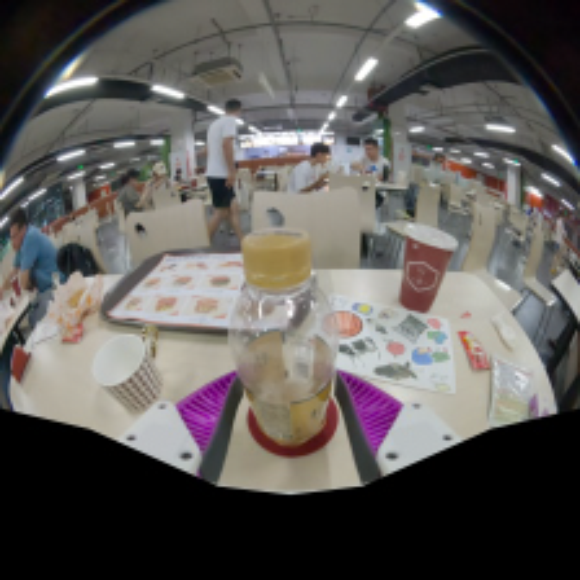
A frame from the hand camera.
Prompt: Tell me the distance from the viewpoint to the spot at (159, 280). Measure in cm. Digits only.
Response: 44

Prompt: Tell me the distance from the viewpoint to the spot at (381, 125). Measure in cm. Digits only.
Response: 477

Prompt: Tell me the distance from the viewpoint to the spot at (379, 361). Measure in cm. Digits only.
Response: 26

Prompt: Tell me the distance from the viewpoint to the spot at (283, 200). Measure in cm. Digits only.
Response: 64

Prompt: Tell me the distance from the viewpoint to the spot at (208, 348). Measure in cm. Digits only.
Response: 28

